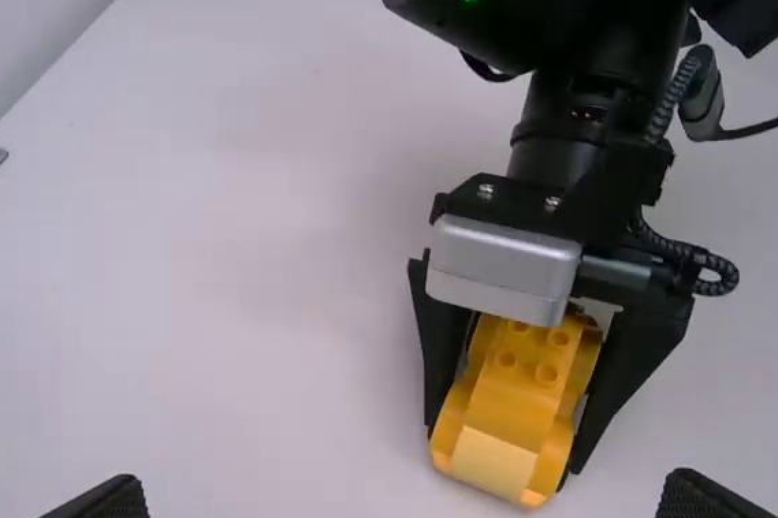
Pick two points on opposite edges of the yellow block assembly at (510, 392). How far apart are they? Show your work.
Physical size ≈ 4.9 cm
Opposite edges: (460, 373), (573, 418)
Size in the image = √((573 - 460)² + (418 - 373)²) = 122 px
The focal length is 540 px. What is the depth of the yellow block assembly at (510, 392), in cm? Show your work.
Depth = focal length · physical size / size in the image = 540 · 4.9 / 122 = 21.7 cm
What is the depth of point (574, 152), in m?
0.180
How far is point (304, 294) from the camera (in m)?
0.294
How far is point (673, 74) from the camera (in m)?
0.191
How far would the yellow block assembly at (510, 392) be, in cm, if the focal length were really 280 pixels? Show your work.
Depth = focal length · physical size / size in the image = 280 · 4.9 / 122 = 11.2 cm
